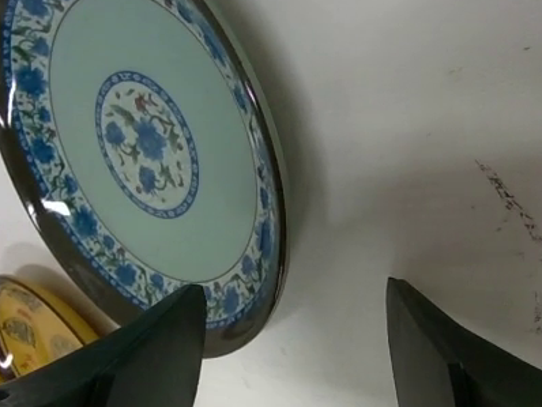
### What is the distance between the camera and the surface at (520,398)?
6.6 cm.

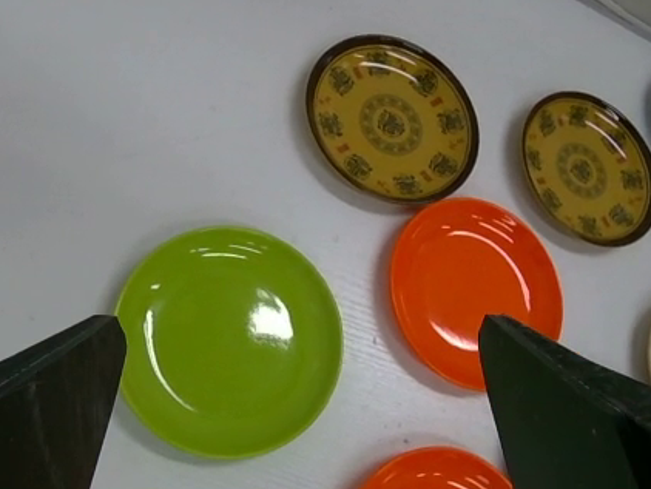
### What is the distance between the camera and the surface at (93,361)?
13.1 cm.

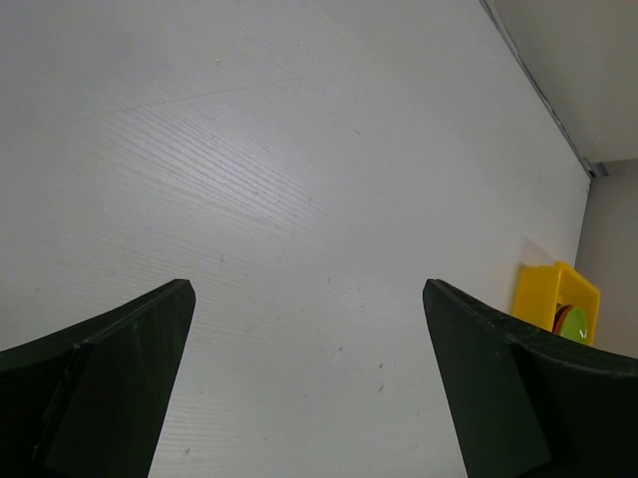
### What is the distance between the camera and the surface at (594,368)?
6.2 cm.

